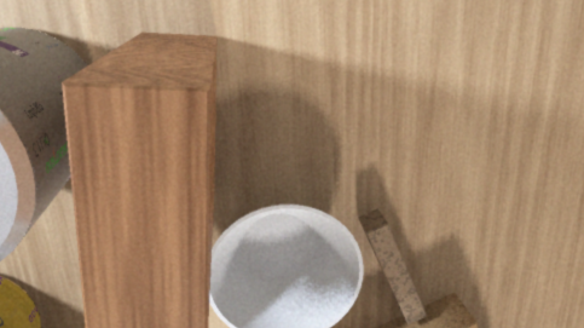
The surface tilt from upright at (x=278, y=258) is 90°.
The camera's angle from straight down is 20°.
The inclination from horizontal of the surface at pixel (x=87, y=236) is 0°.
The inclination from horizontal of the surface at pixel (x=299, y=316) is 63°.
